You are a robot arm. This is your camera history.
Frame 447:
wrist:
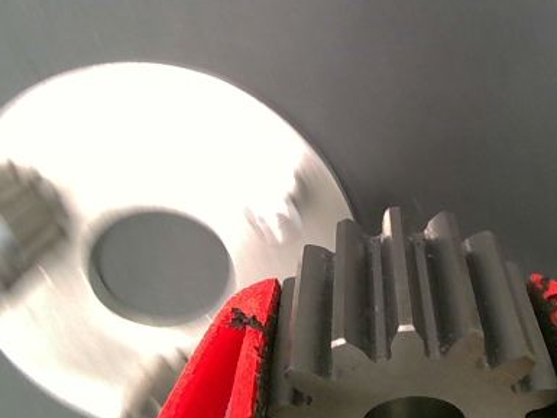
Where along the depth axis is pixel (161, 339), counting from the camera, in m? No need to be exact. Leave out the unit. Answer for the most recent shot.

0.22

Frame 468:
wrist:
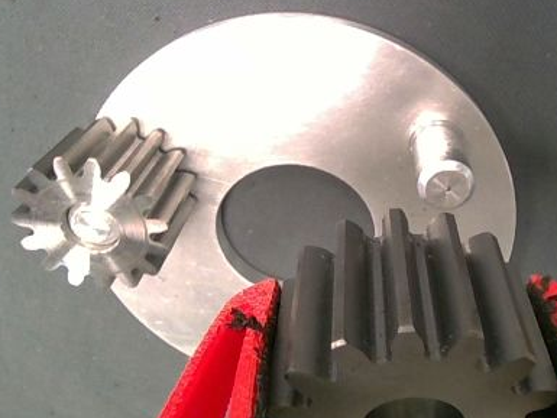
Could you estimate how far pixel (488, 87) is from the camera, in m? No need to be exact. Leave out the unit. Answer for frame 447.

0.17

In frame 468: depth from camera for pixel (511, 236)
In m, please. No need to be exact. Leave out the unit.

0.17

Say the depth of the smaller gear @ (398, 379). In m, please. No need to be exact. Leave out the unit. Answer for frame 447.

0.08

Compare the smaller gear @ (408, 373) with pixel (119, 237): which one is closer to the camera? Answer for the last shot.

smaller gear @ (408, 373)

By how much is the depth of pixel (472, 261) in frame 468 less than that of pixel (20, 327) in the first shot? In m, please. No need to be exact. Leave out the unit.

0.14

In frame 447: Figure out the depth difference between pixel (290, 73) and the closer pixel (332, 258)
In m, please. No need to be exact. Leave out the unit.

0.09

